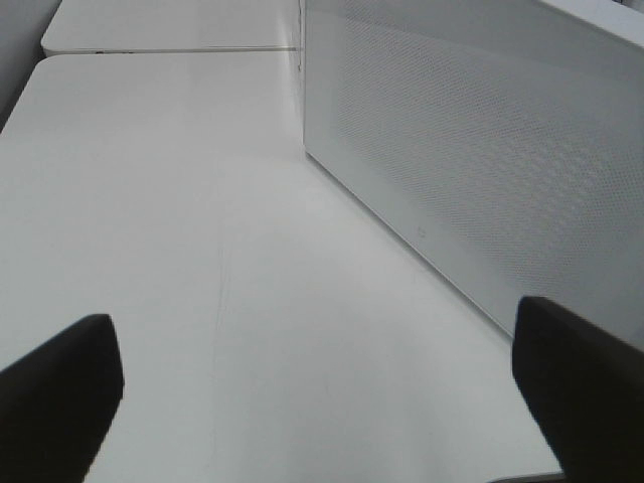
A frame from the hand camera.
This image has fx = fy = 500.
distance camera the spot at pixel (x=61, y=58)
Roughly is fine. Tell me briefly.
The spot at pixel (x=61, y=58) sits 27 inches from the camera.
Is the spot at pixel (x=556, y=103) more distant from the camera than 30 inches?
Nope.
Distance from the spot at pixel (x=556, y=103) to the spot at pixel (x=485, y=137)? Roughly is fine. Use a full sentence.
A straight line from the spot at pixel (x=485, y=137) to the spot at pixel (x=556, y=103) would be 2 inches long.
